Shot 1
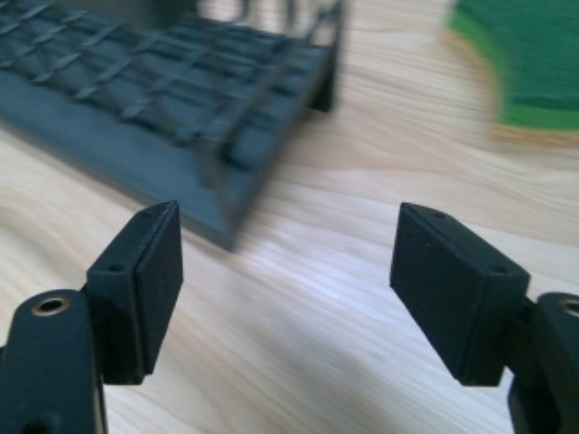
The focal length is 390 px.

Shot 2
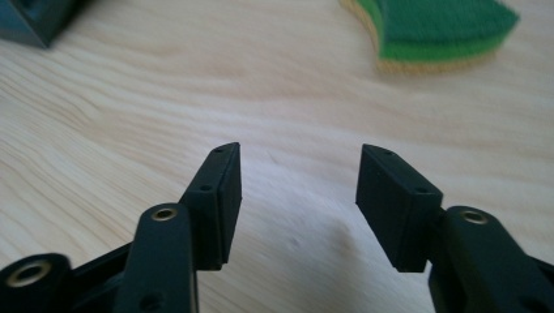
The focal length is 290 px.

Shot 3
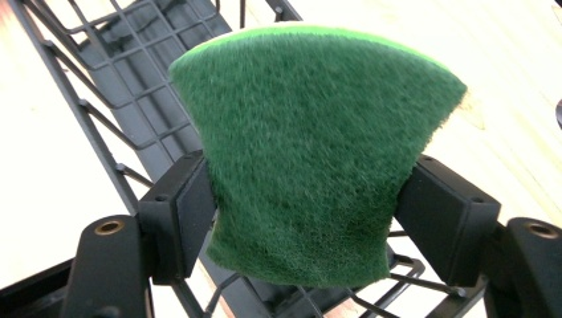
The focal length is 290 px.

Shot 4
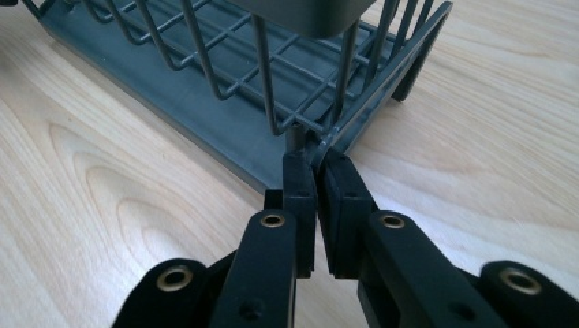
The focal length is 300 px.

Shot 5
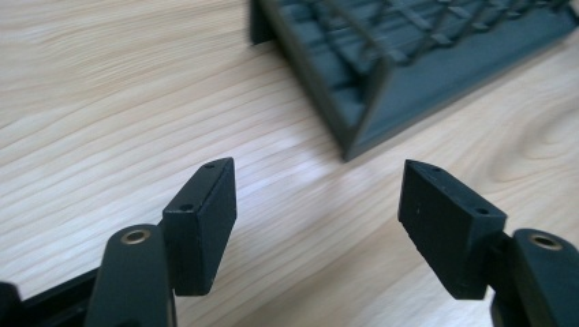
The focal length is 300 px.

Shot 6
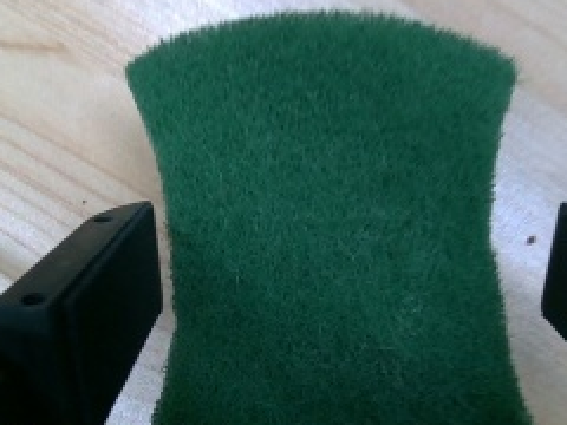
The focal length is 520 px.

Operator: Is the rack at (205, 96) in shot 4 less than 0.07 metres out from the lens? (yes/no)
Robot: no
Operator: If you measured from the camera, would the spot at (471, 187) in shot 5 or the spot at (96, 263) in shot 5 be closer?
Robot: the spot at (96, 263) in shot 5
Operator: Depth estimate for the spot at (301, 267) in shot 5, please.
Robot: 0.116 metres
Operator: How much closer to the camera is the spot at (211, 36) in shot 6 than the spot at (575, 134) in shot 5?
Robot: 0.079 metres
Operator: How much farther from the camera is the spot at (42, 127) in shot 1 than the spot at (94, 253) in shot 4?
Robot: 0.049 metres
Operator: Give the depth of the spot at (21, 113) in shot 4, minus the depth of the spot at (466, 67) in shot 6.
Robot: 0.085 metres
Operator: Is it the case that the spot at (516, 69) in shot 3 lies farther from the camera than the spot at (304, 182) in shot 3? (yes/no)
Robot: yes
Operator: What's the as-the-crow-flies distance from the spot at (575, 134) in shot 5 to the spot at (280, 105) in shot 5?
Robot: 0.179 metres
